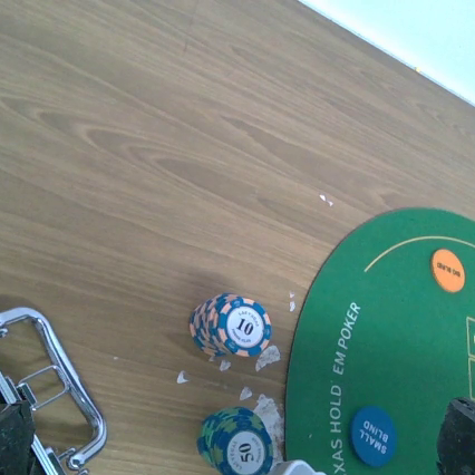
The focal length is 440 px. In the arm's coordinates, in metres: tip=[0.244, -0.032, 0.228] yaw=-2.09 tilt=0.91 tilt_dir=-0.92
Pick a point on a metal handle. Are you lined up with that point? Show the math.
Metal handle: at (0, 320)
Going straight down, the gripper lands at: (82, 437)
Error right in the image ≈ -0.057 m
Error up in the image ≈ 0.066 m
Image right, in the arm's axes = (cos(yaw), sin(yaw)) = (cos(-2.09), sin(-2.09)) = (-0.496, -0.868)
Image up, in the arm's axes = (-sin(yaw), cos(yaw)) = (0.868, -0.496)
Move = error right × image right + error up × image up = -0.057 × (-0.496, -0.868) + 0.066 × (0.868, -0.496) = (0.086, 0.017) m
New position = tip + move = (0.244, -0.032) + (0.086, 0.017) = (0.330, -0.015) m
Distance to move = √(0.086² + 0.017²) = 0.088 m
Lined up (within 0.02 m)? 0.088 ≥ 0.02, so no
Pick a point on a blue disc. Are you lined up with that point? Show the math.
Blue disc: at (374, 437)
Going straight down, the gripper lands at: (82, 437)
Error right in the image ≈ 0.235 m
Error up in the image ≈ -0.003 m
Image right, in the arm's axes = (cos(yaw), sin(yaw)) = (cos(-2.09), sin(-2.09)) = (-0.496, -0.868)
Image up, in the arm's axes = (-sin(yaw), cos(yaw)) = (0.868, -0.496)
Move = error right × image right + error up × image up = 0.235 × (-0.496, -0.868) + (-0.003) × (0.868, -0.496) = (-0.119, -0.202) m
New position = tip + move = (0.244, -0.032) + (-0.119, -0.202) = (0.125, -0.234) m
Distance to move = √((-0.119)² + (-0.202)²) = 0.234 m
Lined up (within 0.02 m)? 0.234 ≥ 0.02, so no
